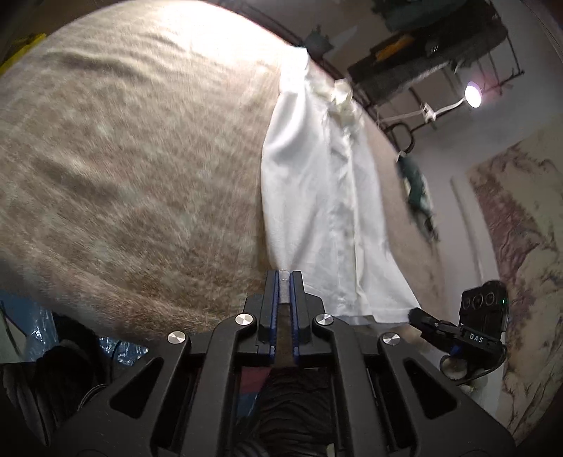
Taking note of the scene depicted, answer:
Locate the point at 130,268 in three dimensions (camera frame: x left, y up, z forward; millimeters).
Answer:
(88, -26, 101)

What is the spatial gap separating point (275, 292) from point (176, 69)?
24.1 centimetres

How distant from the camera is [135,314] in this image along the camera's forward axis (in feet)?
0.308

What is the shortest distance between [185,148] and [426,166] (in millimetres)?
1772

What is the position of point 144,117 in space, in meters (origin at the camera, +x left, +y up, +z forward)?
(0.112, 0.086, 0.135)

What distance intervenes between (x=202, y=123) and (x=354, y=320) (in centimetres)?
22.9

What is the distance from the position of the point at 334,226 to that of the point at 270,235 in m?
0.085

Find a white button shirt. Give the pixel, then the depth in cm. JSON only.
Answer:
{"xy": [327, 197], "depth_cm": 23.6}

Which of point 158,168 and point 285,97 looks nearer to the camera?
point 158,168

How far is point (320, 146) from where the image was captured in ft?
0.878

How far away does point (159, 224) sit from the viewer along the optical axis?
0.122 metres

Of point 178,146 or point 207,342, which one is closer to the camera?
point 207,342

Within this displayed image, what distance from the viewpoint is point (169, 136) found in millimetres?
145

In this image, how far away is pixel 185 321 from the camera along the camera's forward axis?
11.1 centimetres

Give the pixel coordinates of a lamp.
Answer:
(472, 94)

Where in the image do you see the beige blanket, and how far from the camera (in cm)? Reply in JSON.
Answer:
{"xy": [123, 169], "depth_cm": 11.5}

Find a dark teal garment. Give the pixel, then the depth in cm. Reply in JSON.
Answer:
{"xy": [417, 197], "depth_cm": 49.1}

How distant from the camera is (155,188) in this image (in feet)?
0.417

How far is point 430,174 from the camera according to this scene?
134.0 cm

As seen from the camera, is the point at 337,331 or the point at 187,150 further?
the point at 187,150

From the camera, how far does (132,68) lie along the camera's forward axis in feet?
0.445
